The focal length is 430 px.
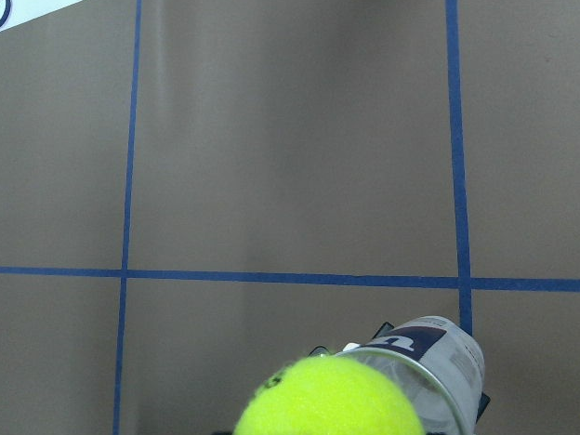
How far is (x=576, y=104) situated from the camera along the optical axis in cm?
34.4

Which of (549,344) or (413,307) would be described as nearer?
(549,344)

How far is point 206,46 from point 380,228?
31.1cm

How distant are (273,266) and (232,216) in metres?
0.076

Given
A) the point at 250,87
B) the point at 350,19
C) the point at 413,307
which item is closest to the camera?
the point at 413,307

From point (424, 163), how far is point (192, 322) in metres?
0.305

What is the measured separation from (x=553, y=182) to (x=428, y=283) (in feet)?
0.430

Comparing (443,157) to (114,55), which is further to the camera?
(114,55)

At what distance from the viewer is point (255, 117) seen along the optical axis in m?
0.480

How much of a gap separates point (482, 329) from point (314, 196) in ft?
0.642

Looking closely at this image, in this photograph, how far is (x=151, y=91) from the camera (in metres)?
0.556

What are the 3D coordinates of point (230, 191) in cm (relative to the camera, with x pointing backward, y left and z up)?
(-48.6, 6.8, 3.0)

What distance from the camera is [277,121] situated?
467 millimetres

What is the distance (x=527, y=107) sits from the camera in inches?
14.17

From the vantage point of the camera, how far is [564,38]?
35.2 centimetres

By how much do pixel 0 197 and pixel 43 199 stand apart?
4.21 inches

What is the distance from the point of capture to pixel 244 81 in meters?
0.492

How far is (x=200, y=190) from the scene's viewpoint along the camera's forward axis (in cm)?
50.5

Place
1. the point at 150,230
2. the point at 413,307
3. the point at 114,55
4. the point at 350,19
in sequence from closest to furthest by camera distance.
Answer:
the point at 413,307 < the point at 350,19 < the point at 150,230 < the point at 114,55

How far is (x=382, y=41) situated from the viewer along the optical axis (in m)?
0.423

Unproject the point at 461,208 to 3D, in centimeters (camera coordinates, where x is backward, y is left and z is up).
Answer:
(-37.5, -15.0, 0.8)

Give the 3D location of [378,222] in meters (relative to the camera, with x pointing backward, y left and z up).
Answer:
(-0.407, -0.084, -0.005)

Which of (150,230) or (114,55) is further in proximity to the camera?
(114,55)
